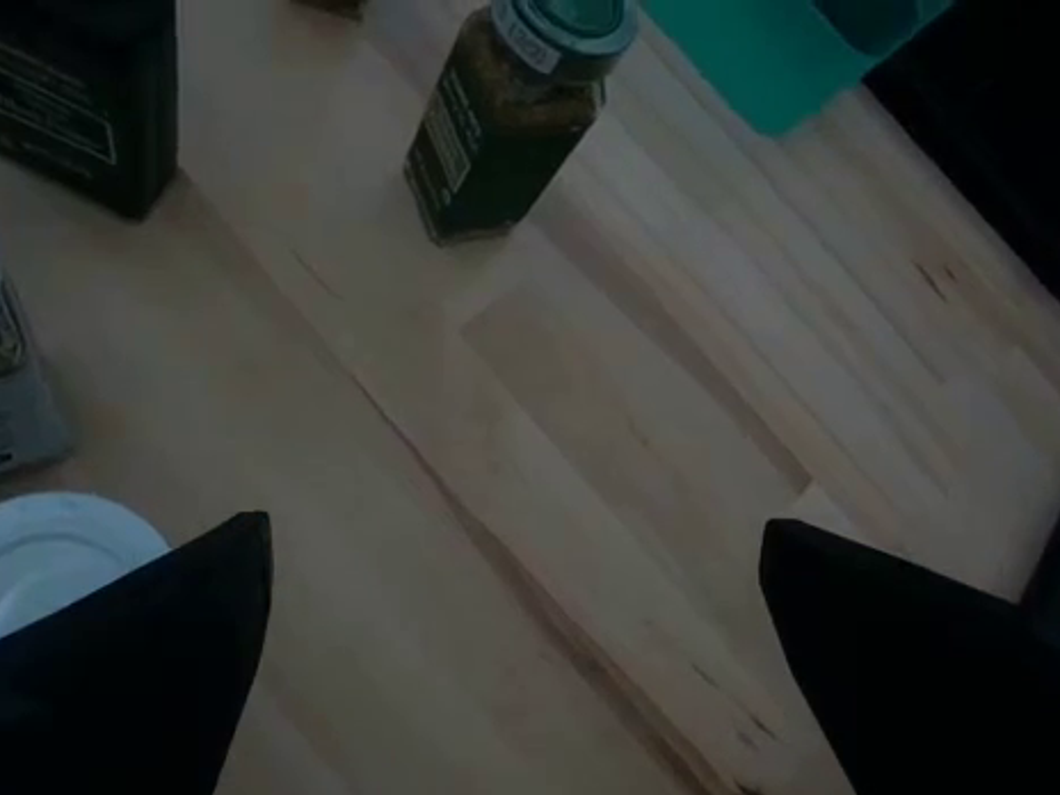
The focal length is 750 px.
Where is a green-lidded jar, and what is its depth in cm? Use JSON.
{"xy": [517, 99], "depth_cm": 23.7}
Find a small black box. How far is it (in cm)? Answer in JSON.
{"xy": [67, 58], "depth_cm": 20.3}
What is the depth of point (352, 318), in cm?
28.4
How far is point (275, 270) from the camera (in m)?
0.280
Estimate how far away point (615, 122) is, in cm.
36.9
